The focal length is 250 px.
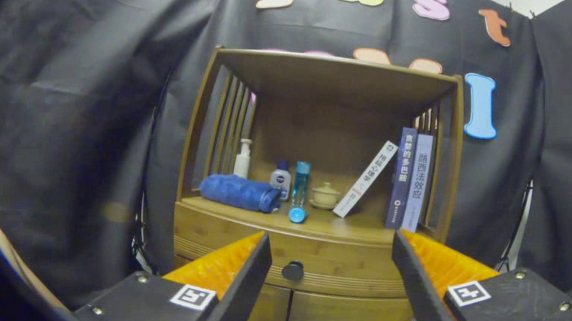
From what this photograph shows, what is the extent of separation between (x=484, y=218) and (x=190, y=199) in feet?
3.230

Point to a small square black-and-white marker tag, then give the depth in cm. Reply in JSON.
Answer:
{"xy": [192, 297], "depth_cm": 7.3}

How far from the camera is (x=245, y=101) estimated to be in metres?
0.758

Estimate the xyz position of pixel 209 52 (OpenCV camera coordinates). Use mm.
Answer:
(-346, -506, 917)

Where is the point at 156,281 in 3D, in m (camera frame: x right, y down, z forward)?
(-0.057, 0.058, 0.080)

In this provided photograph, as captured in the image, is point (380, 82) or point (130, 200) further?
point (130, 200)

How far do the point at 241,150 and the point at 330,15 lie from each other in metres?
0.770

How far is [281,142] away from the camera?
820 millimetres

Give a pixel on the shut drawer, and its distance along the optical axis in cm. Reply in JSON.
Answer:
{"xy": [298, 262], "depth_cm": 41.2}

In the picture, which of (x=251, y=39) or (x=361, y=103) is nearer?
(x=361, y=103)

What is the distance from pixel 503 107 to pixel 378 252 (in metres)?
0.884

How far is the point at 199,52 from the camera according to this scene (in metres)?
0.905

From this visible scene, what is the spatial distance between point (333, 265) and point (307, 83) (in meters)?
0.509

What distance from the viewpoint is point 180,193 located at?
0.494m

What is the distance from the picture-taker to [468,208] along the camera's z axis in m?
0.699

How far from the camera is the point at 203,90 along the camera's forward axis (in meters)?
0.502

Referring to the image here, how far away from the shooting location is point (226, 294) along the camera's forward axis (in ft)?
0.276

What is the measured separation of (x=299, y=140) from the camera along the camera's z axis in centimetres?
80.8

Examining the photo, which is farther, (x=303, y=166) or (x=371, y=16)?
(x=371, y=16)
